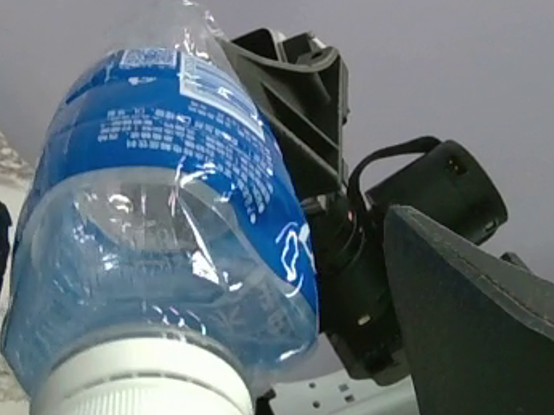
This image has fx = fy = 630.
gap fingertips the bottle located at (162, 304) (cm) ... 6
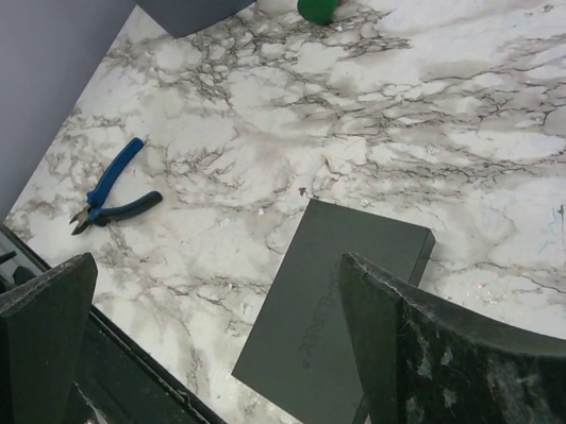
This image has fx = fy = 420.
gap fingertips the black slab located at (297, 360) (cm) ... 19
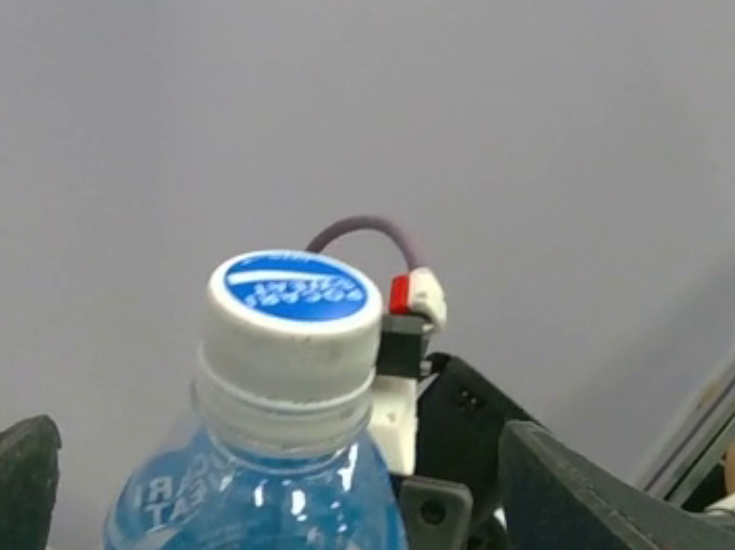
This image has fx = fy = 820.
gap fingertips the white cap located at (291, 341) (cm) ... 3
